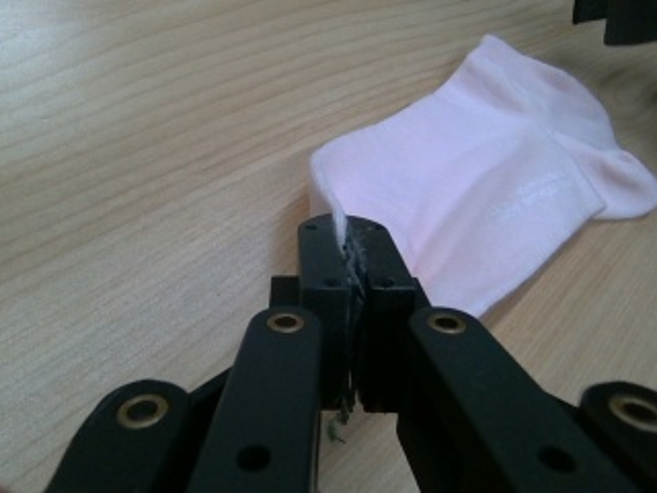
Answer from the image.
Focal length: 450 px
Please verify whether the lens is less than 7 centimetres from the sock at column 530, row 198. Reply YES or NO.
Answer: NO.
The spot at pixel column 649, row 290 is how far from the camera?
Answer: ~17.0 centimetres.
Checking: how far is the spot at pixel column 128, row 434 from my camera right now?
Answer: ~5.0 centimetres.
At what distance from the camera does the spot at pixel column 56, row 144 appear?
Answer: ~11.5 centimetres.
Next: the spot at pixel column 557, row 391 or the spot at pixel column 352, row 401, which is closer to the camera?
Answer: The spot at pixel column 352, row 401.
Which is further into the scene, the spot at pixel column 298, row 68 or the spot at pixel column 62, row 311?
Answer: The spot at pixel column 298, row 68.
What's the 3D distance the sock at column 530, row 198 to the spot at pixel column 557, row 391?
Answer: ~6.2 centimetres.
